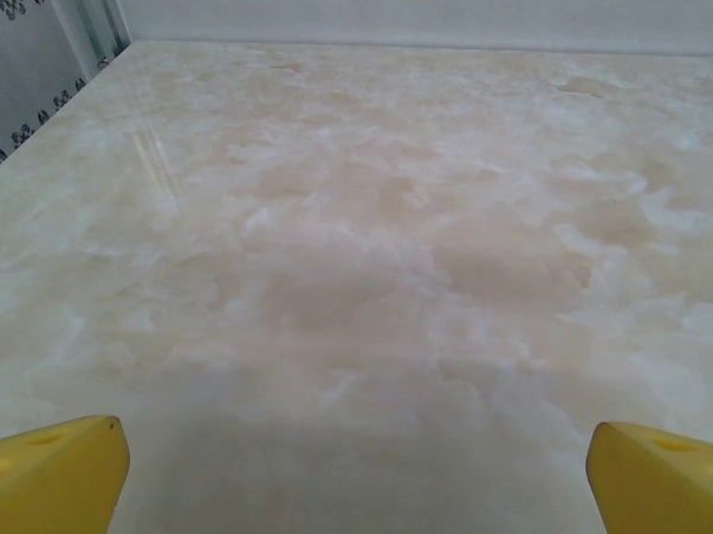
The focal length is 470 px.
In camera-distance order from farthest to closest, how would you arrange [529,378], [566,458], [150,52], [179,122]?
[150,52] → [179,122] → [529,378] → [566,458]

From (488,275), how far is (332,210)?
0.085 meters

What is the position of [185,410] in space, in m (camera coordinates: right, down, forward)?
(-0.063, 0.053, 0.168)

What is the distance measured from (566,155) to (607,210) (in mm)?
50

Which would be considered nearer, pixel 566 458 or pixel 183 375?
pixel 566 458

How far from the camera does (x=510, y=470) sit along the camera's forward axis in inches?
5.94

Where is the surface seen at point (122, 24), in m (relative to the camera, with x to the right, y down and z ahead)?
(-0.219, -0.227, 0.432)

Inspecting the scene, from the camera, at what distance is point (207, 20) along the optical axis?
42.6cm

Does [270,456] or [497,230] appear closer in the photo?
[270,456]

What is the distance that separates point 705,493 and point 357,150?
0.241 metres

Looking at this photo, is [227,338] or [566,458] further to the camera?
[227,338]

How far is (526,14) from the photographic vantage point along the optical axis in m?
0.389

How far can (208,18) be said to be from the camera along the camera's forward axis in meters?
0.425

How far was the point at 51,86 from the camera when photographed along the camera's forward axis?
395 mm

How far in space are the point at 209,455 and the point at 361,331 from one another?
0.238 feet

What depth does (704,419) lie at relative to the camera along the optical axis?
0.161 meters

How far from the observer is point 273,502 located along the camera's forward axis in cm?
14.6

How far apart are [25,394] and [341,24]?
1.226ft

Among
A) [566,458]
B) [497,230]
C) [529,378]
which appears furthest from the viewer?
[497,230]

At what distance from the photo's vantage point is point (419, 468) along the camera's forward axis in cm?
15.2

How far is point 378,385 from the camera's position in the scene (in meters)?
0.173

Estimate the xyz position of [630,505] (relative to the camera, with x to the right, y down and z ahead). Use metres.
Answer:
(0.048, 0.042, 0.080)

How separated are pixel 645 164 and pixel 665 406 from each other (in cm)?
15.5
